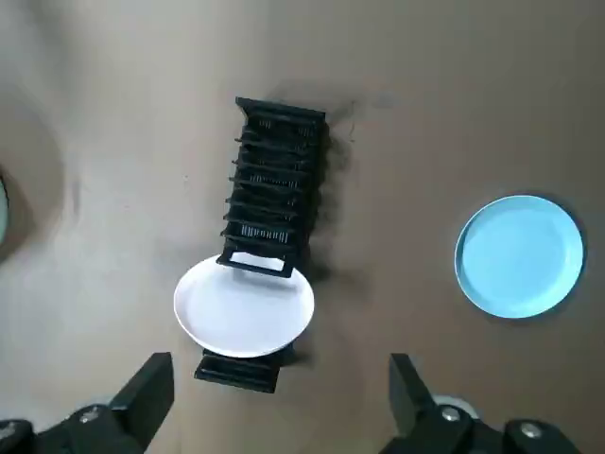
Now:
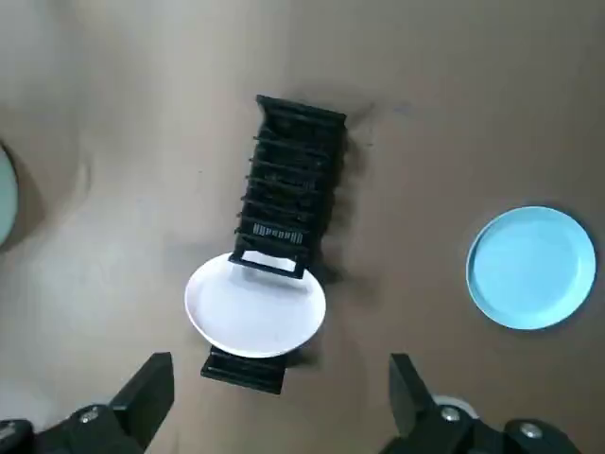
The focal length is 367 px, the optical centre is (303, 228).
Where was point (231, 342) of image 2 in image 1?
[221, 344]
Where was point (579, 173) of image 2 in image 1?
[563, 160]
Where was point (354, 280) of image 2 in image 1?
[344, 277]
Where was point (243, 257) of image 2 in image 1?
[231, 259]
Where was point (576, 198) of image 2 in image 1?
[561, 185]
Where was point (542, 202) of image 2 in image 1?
[528, 191]
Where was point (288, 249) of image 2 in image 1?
[276, 249]
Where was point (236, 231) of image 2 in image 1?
[223, 233]
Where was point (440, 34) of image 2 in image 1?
[418, 27]
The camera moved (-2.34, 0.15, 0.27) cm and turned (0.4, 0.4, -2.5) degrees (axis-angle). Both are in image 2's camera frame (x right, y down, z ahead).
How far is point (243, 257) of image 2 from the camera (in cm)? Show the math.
Match in image 1: (231, 259)
Lens distortion: small
Corrected for the turn = (231, 259) rotated by (-0.4, -0.4, 2.5) degrees = (227, 258)
Shift in x = 227 - 243 = -16 px
Pixels from centre = 227 - 303 = -76 px
Depth = (focal length * move right - pixels from centre * move ahead) / shift = (367 * (-2.34) - (-76) * 0.27) / (-16) = (-858.78 - (-20.52)) / (-16) = -838.26 / (-16) = 52.4 cm
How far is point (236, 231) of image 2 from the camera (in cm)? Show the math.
Match in image 1: (223, 233)
Lens distortion: small
Corrected for the turn = (223, 233) rotated by (-0.4, -0.4, 2.5) degrees = (220, 232)
Shift in x = 220 - 236 = -16 px
Pixels from centre = 220 - 303 = -83 px
Depth = (focal length * move right - pixels from centre * move ahead) / shift = (367 * (-2.34) - (-83) * 0.27) / (-16) = (-858.78 - (-22.41)) / (-16) = -836.37 / (-16) = 52.3 cm
